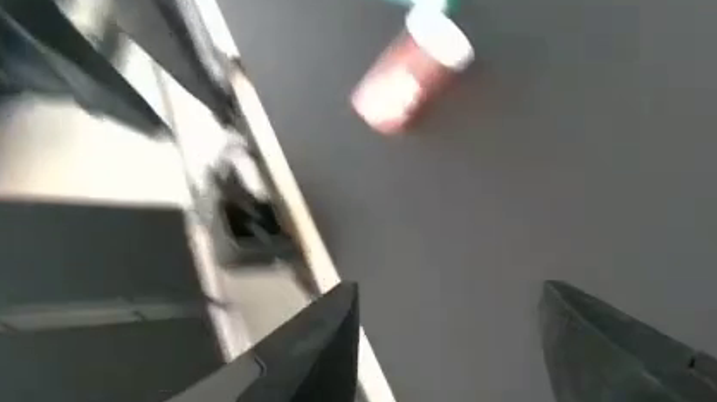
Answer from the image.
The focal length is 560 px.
### How far away from the viewer does the spot at pixel (518, 45) sit in centimeters? Leave out the unit.
24.0

### Can you see whether the spot at pixel (165, 248) or the spot at pixel (576, 313) is farther from the camera?
spot at pixel (165, 248)

### Tell me how far into the scene the spot at pixel (379, 284) sits, measured from the camera. I need it in centimeters. Leave out the unit.
30.9

### Need the closer of the spot at pixel (403, 261) and the spot at pixel (78, 81) to the camera.
spot at pixel (78, 81)

